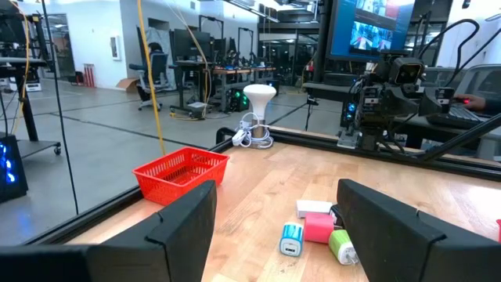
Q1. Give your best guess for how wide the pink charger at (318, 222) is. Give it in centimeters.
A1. 4.1 centimeters

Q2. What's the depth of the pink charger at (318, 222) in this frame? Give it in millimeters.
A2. 372 millimeters

